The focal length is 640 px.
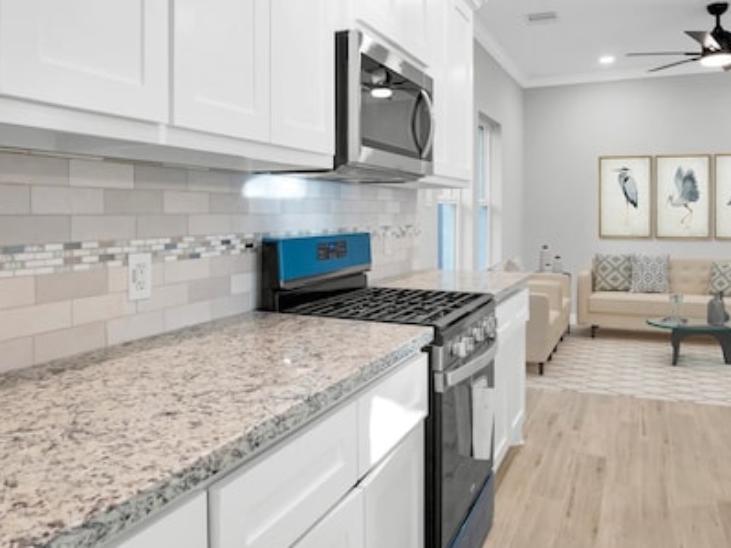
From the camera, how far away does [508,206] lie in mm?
6764

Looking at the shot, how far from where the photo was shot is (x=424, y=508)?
1790 millimetres

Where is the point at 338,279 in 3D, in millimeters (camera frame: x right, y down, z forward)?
(-102, 19, 2373)

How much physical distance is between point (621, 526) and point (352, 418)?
5.82ft

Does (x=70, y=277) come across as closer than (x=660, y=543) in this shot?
Yes

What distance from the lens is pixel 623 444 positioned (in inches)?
138

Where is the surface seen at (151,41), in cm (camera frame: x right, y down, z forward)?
(-40, -43, 118)

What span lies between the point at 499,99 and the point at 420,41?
399cm

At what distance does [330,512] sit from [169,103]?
2.73 feet

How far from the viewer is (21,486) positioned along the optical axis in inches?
29.1

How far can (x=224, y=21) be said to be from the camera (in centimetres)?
138

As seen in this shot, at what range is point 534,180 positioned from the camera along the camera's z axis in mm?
7436

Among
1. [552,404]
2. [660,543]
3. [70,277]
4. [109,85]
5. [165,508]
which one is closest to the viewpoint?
[165,508]

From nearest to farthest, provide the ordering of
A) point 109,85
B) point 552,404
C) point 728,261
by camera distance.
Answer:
point 109,85, point 552,404, point 728,261

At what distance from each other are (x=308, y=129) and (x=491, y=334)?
1.05m

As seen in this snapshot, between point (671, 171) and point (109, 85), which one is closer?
point (109, 85)

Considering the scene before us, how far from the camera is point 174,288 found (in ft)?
5.53

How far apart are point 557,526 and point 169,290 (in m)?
1.81

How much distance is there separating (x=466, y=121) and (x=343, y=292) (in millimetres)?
1287

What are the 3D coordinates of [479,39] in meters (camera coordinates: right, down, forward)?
(0.96, -1.99, 5.43)

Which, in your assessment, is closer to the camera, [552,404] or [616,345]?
[552,404]

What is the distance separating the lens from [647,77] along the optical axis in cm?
692

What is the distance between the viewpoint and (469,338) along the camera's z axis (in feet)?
6.69
